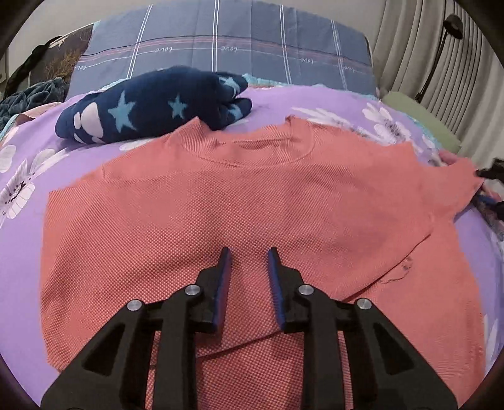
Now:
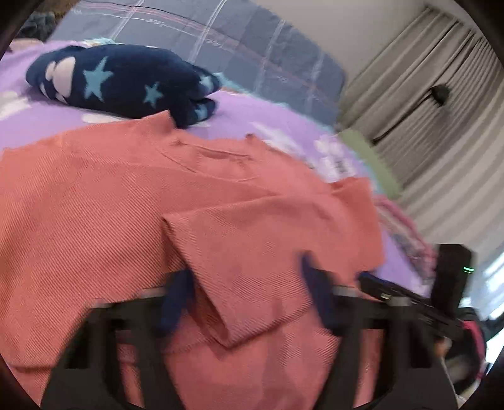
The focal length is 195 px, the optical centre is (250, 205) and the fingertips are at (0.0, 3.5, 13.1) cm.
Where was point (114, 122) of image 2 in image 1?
[148, 143]
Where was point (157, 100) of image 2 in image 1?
[183, 111]
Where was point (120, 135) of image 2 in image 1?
[156, 152]
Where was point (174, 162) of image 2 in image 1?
[216, 163]
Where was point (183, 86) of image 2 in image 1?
[206, 91]
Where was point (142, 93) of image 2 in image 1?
[169, 110]
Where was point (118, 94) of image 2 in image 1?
[147, 118]
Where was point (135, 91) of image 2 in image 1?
[162, 110]
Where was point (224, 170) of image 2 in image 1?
[270, 157]
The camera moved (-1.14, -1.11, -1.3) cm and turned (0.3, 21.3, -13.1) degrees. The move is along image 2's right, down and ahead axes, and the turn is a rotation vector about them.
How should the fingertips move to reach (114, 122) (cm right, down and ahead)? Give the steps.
In image 1: (148, 143)
Lens distortion: too large to triangulate
Depth by eye ≈ 13.3 cm
Right of the camera ≈ -12.3 cm
Down from the camera ≈ -7.4 cm
From the fingertips = (right, down, depth) - fingertips = (-12.3, -7.4, 13.3) - (0.0, 3.5, 13.1) = (-12.3, -10.9, 0.2) cm
Would closing now pinch that exact spot? no
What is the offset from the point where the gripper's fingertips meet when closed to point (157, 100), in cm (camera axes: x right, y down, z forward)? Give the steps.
In image 1: (183, 111)
Lens distortion: too large to triangulate
Depth by eye ≈ 16.3 cm
Right of the camera ≈ -9.6 cm
Down from the camera ≈ -10.8 cm
From the fingertips = (right, down, depth) - fingertips = (-9.6, -10.8, 16.3) - (0.0, 3.5, 13.1) = (-9.6, -14.3, 3.2) cm
Would closing now pinch that exact spot? no
